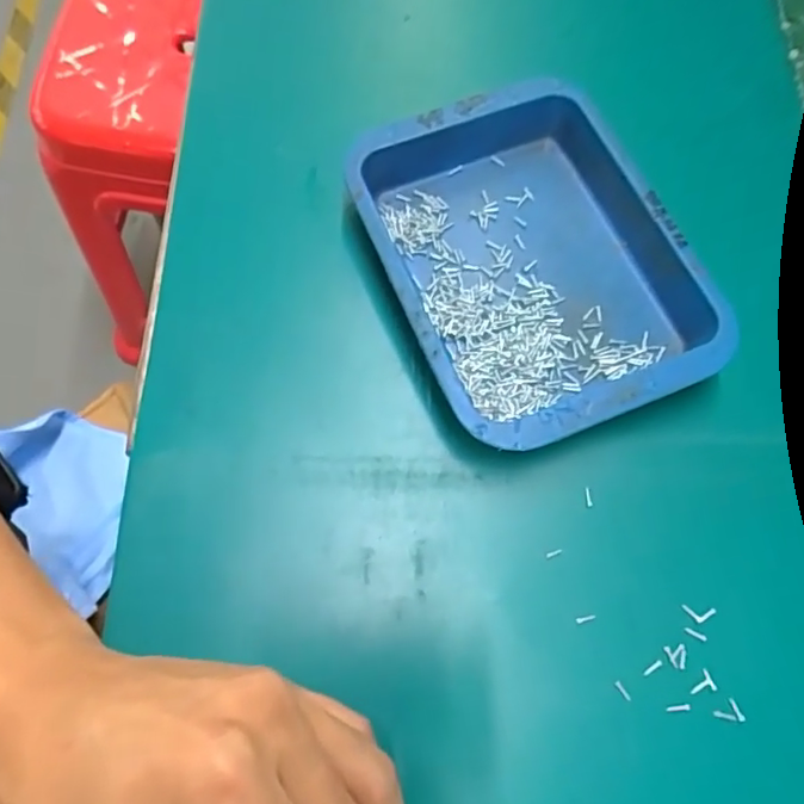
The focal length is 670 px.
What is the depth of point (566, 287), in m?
0.273
